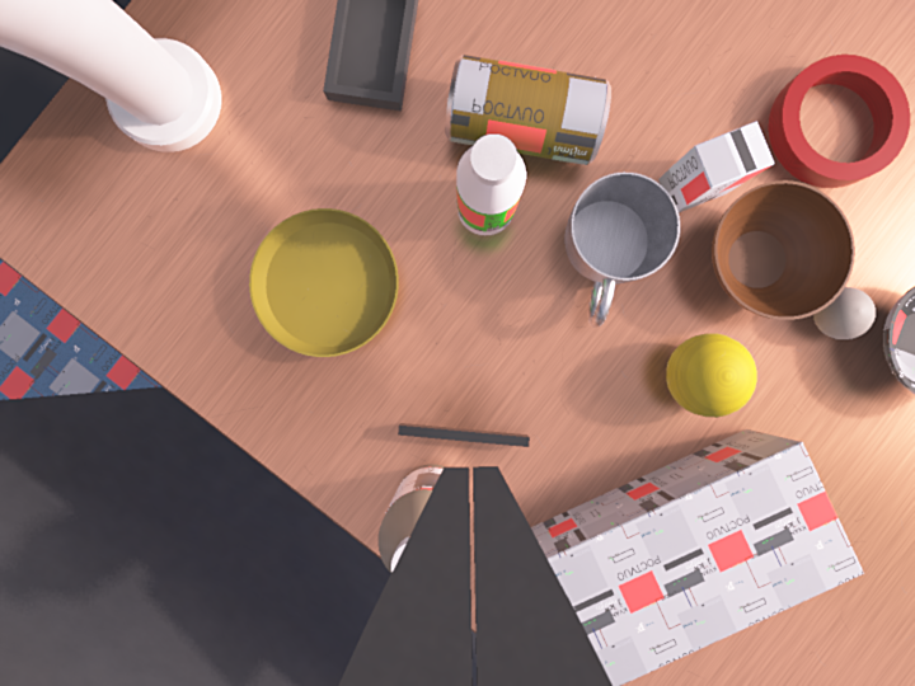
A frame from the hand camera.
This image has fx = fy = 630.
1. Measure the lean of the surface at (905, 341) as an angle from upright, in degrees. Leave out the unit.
90
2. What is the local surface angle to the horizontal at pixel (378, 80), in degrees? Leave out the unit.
0
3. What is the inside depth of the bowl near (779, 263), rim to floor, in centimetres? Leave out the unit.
4.6
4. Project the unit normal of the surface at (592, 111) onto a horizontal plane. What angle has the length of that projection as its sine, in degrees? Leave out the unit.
8
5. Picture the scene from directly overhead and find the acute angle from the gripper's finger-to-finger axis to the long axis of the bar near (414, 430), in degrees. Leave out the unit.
6
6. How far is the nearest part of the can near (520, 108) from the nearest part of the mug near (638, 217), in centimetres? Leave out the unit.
2.2
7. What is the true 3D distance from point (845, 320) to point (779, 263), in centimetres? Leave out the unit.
6.9
